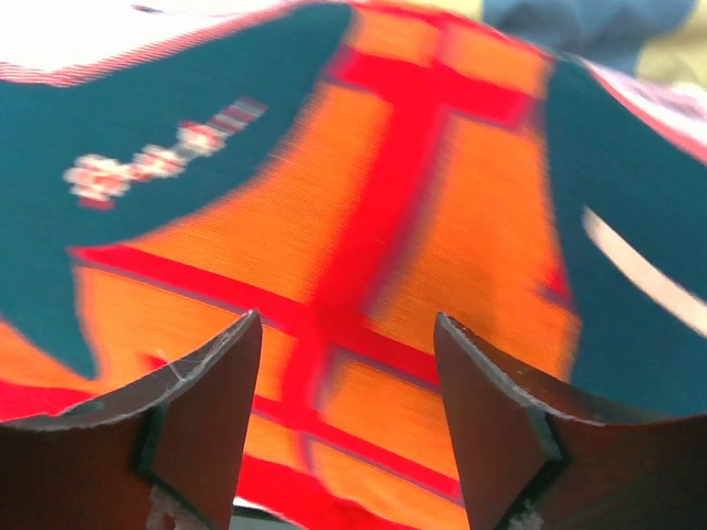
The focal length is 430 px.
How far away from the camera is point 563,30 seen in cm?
34.4

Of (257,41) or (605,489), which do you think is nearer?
(605,489)

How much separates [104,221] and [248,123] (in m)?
0.083

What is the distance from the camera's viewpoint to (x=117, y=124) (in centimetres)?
21.0

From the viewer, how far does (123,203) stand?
0.668 ft

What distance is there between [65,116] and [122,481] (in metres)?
0.215

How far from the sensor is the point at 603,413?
68 millimetres

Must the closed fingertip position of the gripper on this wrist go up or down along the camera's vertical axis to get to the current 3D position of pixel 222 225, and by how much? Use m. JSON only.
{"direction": "up", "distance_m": 0.039}

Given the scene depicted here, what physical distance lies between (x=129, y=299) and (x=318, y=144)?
11.5cm

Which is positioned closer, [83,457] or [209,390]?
[83,457]

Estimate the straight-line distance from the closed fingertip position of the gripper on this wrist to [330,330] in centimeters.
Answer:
4.1

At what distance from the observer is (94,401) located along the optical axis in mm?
80

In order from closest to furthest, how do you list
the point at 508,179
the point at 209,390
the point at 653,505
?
the point at 653,505 < the point at 209,390 < the point at 508,179

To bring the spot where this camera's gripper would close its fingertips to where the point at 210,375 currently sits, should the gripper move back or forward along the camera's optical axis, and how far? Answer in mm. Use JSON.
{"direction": "back", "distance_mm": 52}

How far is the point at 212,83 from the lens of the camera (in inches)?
8.14

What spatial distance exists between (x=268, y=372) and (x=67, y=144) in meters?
0.150

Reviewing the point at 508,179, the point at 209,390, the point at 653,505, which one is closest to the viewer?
the point at 653,505

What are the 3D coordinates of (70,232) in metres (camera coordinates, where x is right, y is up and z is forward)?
(-0.134, 0.016, 0.204)

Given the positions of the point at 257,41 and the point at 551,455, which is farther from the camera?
the point at 257,41

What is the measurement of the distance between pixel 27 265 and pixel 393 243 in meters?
0.176

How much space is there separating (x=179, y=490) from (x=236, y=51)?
0.195 metres

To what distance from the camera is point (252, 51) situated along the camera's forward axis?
8.14 inches

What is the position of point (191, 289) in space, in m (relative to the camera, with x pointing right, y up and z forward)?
(-0.073, -0.011, 0.198)

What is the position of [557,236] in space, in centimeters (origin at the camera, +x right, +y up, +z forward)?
(9.0, 1.3, 18.7)

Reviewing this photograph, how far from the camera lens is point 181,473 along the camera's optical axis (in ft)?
0.266

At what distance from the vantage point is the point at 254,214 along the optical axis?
0.197 metres

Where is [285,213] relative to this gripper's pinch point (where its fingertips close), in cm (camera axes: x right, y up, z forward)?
(-2.8, 4.4, 4.6)
